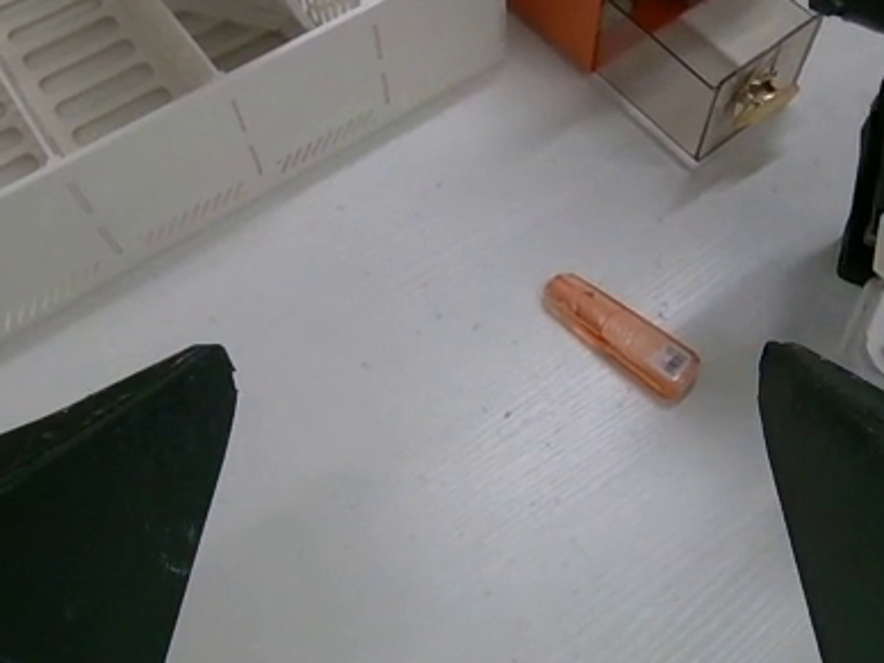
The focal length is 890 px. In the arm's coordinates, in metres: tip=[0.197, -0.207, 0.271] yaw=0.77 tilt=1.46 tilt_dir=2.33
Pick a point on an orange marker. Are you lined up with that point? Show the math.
Orange marker: pixel (595, 315)
Spot straight below the gripper: (501, 644)
Error right in the picture: about 0.045 m
Error up in the picture: about 0.147 m
Picture right, in the arm's axes = (cos(yaw), sin(yaw)) = (cos(0.77), sin(0.77)) = (0.718, 0.696)
Picture up, in the arm's axes = (-sin(yaw), cos(yaw)) = (-0.696, 0.718)
Move = error right * picture right + error up * picture up = 0.045 * (0.718, 0.696) + 0.147 * (-0.696, 0.718) = (-0.070, 0.137) m
Target = tip + move = (0.197, -0.207) + (-0.070, 0.137) = (0.127, -0.070) m
Length of the move = sqrt((-0.070)^2 + 0.137^2) = 0.154 m
Lined up (within 0.02 m)? 0.154 >= 0.02, so no
